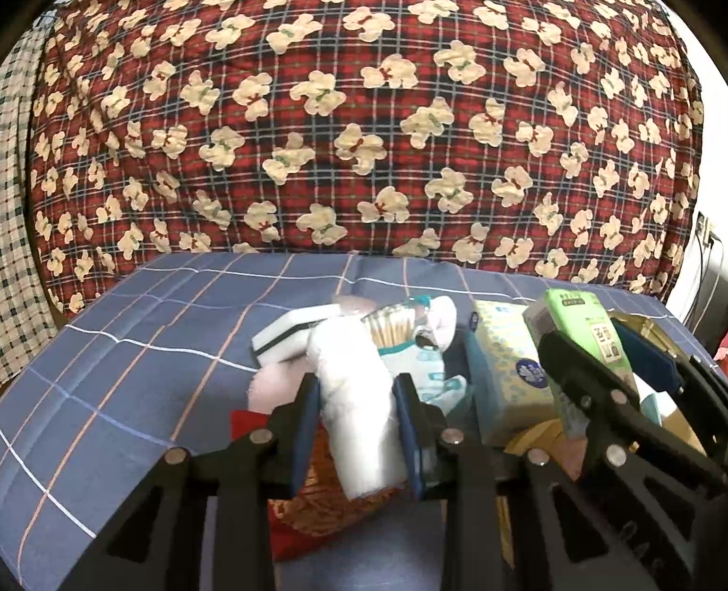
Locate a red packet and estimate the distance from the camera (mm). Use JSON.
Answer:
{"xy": [314, 510], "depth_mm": 104}

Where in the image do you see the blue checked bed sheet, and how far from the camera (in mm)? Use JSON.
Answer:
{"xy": [144, 354], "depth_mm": 217}

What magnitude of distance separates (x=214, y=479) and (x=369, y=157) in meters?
0.406

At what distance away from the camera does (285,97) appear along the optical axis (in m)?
0.324

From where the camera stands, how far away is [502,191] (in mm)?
403

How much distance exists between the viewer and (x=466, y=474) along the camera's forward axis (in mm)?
60

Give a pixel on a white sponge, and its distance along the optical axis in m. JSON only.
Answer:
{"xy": [286, 335], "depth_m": 0.194}

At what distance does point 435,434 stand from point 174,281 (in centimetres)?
41.4

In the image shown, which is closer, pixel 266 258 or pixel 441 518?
pixel 441 518

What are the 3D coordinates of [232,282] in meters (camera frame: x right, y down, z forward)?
(-0.179, -0.020, 0.366)

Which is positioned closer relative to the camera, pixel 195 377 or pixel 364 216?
pixel 195 377

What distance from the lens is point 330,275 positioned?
39.2 centimetres

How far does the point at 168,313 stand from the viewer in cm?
28.4

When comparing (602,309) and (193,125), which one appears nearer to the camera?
(602,309)

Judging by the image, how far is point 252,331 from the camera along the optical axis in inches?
10.51

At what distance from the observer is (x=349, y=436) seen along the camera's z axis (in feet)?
0.310

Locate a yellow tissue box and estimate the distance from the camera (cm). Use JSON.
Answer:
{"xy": [507, 377], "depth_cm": 16.4}

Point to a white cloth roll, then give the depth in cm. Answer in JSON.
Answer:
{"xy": [354, 396], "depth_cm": 10.2}

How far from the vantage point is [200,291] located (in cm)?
33.6

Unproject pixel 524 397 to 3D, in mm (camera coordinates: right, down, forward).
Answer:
(98, 61, 149)

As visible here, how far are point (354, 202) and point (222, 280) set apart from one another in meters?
0.221

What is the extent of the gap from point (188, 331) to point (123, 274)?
42.4 cm
